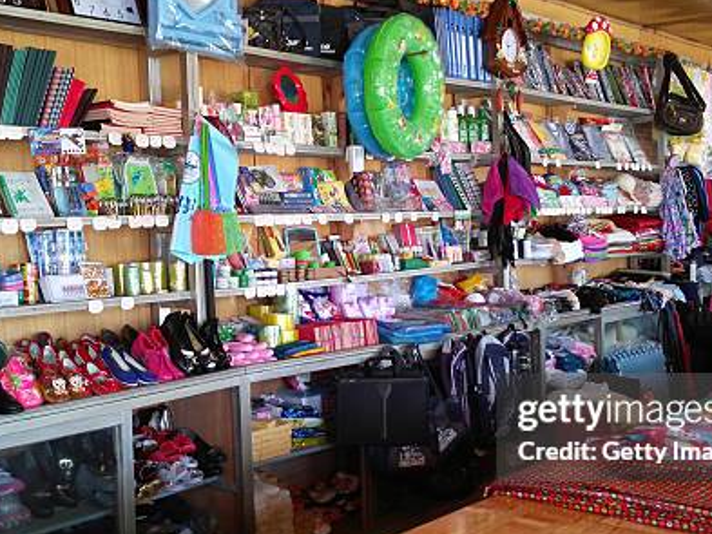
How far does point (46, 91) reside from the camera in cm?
389

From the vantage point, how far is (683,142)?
319 inches

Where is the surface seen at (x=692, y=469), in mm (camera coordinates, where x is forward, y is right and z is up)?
(2555, 899, -541)

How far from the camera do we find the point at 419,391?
470 cm

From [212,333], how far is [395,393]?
3.11 ft

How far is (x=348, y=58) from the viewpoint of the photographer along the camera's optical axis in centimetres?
510

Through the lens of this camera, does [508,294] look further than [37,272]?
Yes

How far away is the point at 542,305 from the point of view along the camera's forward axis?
6220 millimetres

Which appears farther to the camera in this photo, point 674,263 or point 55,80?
point 674,263

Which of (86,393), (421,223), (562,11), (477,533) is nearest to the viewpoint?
(477,533)

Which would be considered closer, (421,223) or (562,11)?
(421,223)

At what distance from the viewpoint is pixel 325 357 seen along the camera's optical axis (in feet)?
15.7

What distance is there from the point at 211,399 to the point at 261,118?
4.52 ft

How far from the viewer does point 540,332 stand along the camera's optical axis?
19.8 feet

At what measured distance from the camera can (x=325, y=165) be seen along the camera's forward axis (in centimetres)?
544

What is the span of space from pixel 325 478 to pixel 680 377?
7.92 feet

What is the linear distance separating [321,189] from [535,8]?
286cm

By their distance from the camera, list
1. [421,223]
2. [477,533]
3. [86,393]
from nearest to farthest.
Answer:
[477,533], [86,393], [421,223]

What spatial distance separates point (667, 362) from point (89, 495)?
15.9 ft

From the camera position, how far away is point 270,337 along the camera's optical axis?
4707 millimetres

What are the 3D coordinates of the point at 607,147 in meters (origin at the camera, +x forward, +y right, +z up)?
(7.36, 1.91, 0.90)

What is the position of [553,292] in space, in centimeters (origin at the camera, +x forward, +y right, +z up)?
(658, 134, -17)

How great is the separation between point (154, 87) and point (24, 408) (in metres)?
1.64
